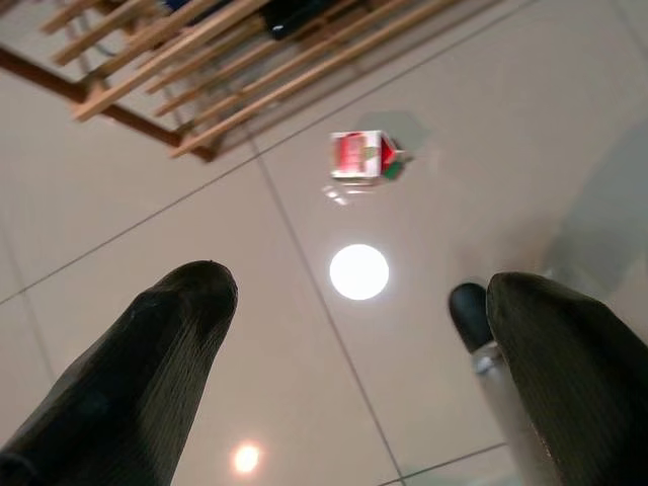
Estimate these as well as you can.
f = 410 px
Quick one: depth of pixel x=334, y=255 (cm)?
Depth: 71.4 centimeters.
need distance the carton @ x=360, y=156 to the tiles @ x=358, y=272
(Unit: cm)
19.4 centimeters
What distance is the tiles @ x=358, y=272 from the camera at (cm)?
70.3 centimeters, roughly.
Find the distance between the carton @ x=360, y=156 and the camera. (Unit: cm)
I'd say 64.8 centimeters.
Compare the depth of pixel x=354, y=386 and pixel x=106, y=239; which is closer to the camera?
Pixel x=354, y=386 is nearer.
Now find how far pixel x=317, y=247 is from pixel x=334, y=255. (Unit: cm)
3.7 centimeters or so.
Estimate the real-world distance between pixel x=504, y=310 and pixel x=106, y=239. (Unit: cm)
Estimated: 88.4 centimeters.
